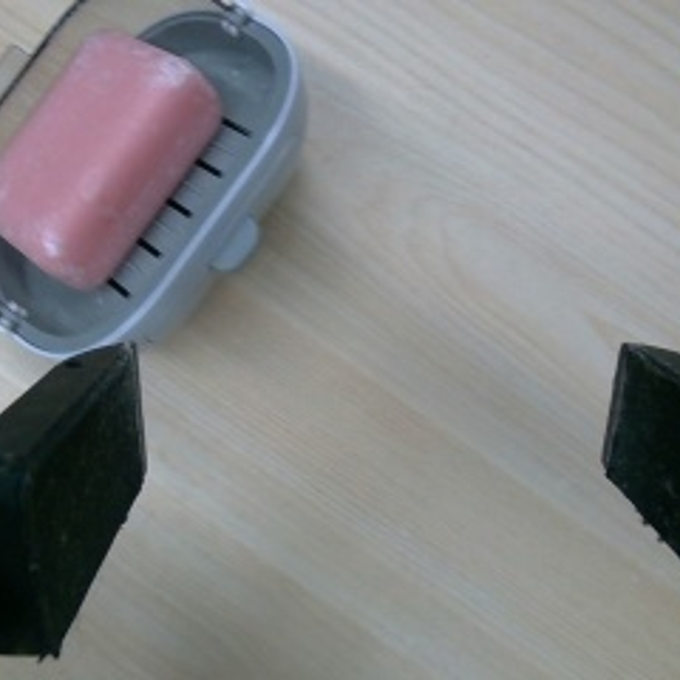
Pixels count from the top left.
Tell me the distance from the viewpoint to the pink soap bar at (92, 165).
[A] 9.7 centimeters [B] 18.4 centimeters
B
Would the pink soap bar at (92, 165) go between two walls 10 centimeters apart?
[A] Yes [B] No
A
